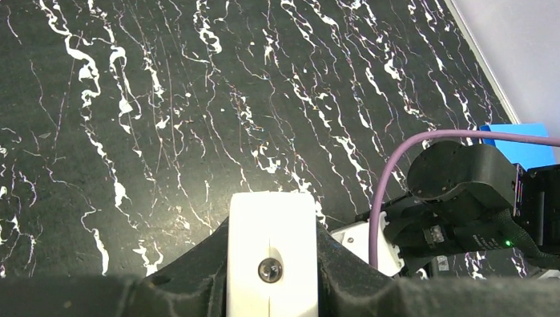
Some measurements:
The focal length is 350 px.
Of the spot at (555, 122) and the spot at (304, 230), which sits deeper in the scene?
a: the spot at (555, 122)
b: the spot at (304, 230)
a
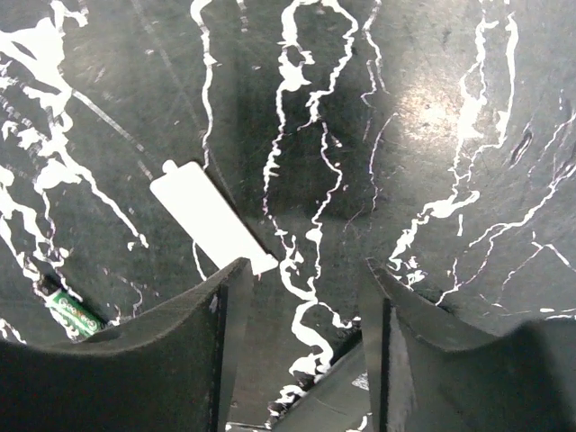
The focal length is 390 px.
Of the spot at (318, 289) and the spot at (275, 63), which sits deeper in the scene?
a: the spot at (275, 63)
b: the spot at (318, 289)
b
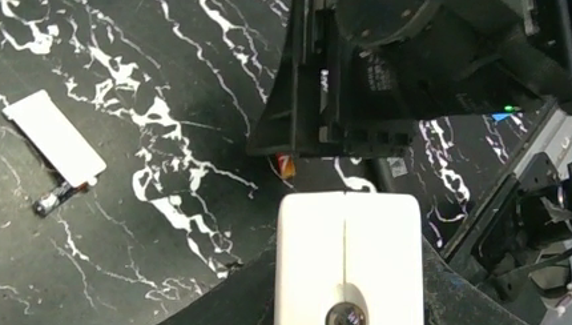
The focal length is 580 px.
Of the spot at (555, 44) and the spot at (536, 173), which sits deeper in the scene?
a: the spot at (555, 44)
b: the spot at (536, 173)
b
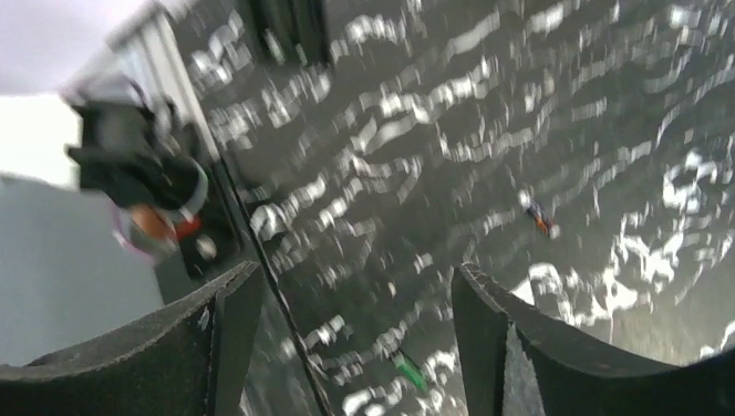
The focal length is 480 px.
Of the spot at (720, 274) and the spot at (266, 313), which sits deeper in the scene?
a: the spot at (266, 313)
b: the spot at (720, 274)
a
